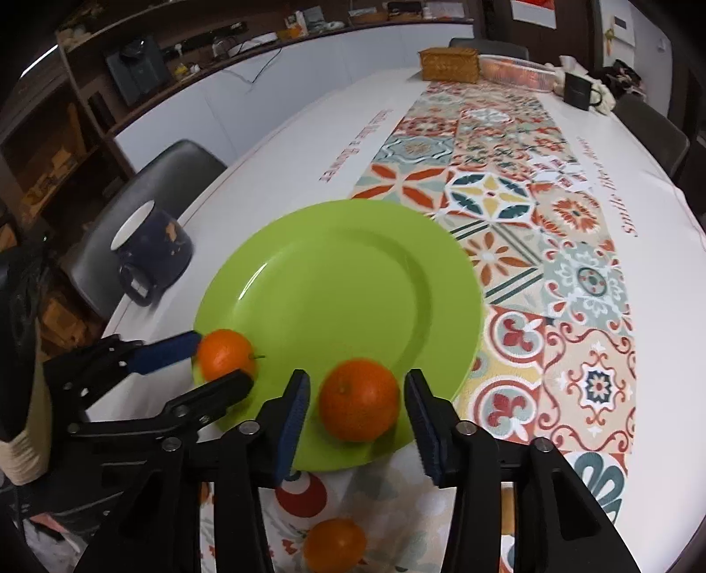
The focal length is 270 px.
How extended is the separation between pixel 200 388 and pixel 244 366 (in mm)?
53

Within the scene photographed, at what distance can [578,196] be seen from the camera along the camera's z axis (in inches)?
8.53

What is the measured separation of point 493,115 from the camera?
35.8 centimetres

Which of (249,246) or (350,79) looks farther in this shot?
(350,79)

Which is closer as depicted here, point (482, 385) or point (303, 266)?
point (482, 385)

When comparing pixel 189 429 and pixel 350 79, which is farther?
pixel 350 79

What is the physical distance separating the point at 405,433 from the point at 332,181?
28.3cm

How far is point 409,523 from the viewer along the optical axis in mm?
114

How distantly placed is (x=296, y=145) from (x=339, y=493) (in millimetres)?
484

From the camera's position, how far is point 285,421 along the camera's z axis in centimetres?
7.7

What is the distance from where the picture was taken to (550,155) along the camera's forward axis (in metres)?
0.266

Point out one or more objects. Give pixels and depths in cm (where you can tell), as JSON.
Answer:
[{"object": "smaller orange", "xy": [335, 545]}, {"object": "patterned runner", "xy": [520, 206], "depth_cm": 22.2}]

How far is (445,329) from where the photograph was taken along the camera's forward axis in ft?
0.519

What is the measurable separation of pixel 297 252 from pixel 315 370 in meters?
0.110

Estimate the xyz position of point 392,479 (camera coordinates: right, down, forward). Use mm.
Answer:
(20, 101, 131)

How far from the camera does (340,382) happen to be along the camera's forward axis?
10.8 centimetres

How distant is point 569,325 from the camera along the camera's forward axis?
6.00 inches

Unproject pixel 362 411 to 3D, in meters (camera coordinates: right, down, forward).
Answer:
(0.002, 0.043, 0.102)
